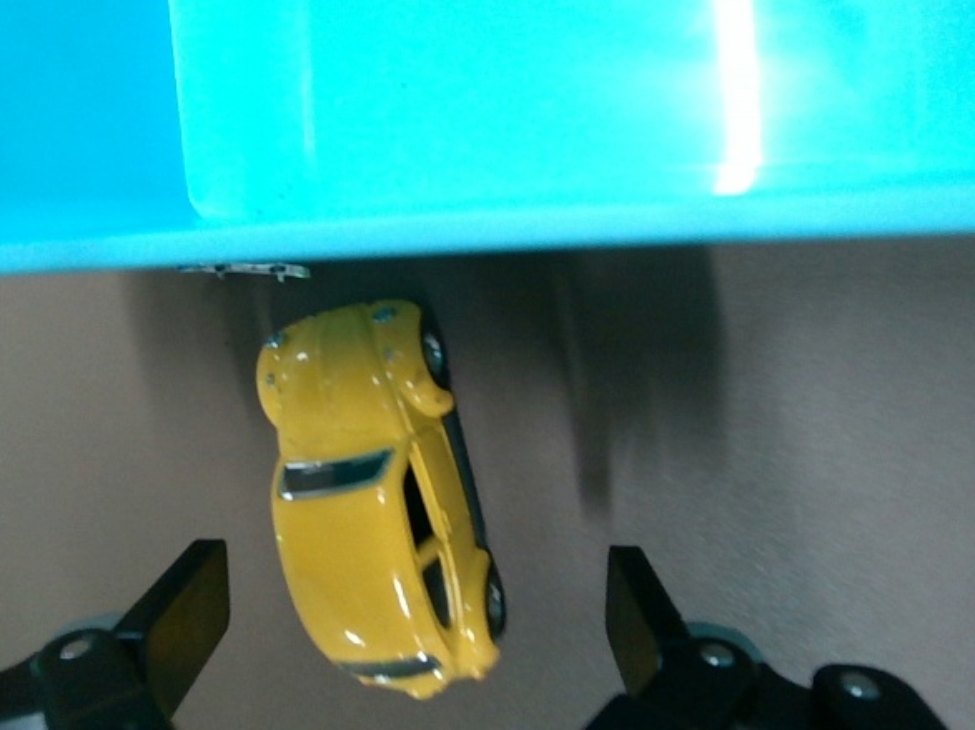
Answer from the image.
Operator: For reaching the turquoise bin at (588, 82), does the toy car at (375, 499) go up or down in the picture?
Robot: Up
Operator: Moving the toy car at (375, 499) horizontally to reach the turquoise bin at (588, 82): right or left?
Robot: Right
